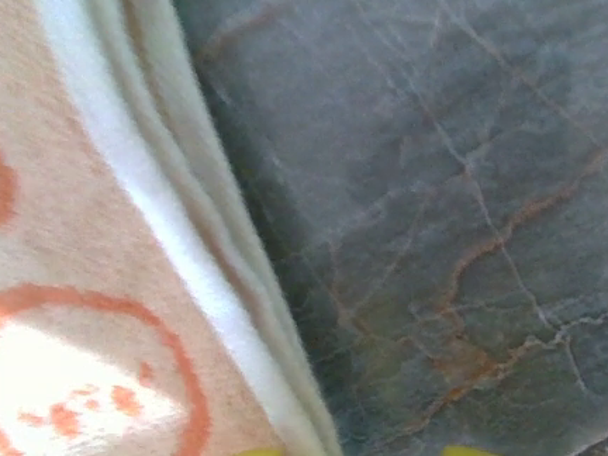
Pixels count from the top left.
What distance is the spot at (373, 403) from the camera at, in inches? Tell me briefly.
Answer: The distance from the camera to the spot at (373, 403) is 4.0 in.
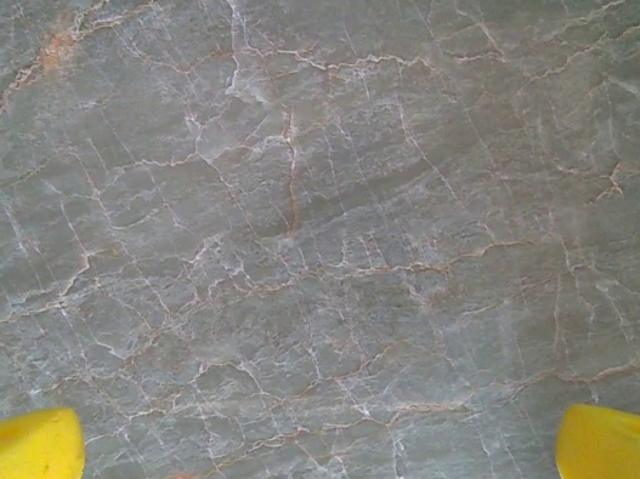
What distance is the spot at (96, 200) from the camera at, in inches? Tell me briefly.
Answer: The distance from the camera to the spot at (96, 200) is 6.7 in.
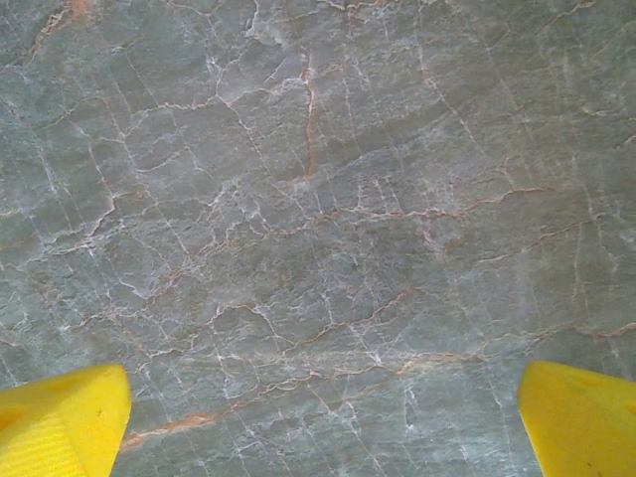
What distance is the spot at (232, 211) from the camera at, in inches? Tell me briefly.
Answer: The distance from the camera to the spot at (232, 211) is 5.7 in.
